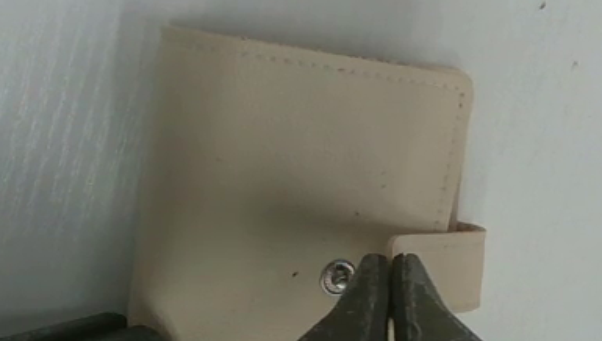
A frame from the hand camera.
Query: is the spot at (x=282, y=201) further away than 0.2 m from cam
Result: no
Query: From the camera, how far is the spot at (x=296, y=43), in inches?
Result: 6.4
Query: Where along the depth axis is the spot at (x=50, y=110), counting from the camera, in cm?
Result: 14.9
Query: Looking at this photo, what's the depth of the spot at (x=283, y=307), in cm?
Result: 15.7
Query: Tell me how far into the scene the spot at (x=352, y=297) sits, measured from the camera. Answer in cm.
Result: 11.4
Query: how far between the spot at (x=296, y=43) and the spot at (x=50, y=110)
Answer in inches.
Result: 2.2
